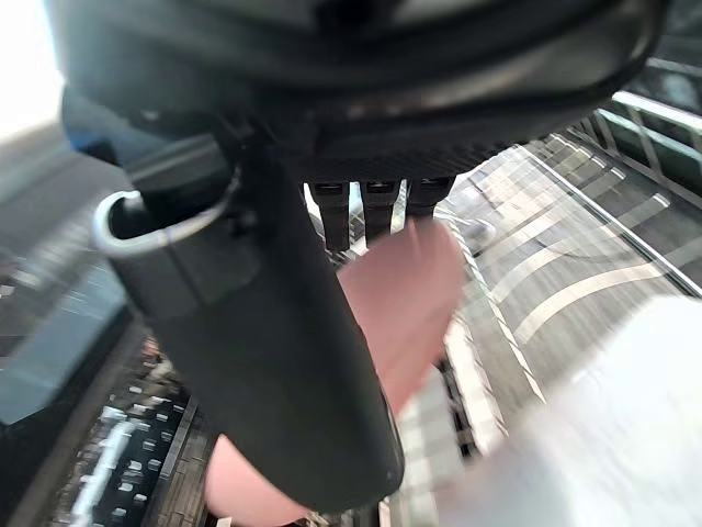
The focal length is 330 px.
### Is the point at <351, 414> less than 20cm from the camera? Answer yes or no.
Yes.

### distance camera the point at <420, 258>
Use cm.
12.5cm.

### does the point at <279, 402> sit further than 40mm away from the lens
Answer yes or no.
Yes.

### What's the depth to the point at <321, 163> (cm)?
6.7cm.

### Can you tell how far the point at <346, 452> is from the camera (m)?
0.071m.

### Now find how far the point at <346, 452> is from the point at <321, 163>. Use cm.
6.1cm.

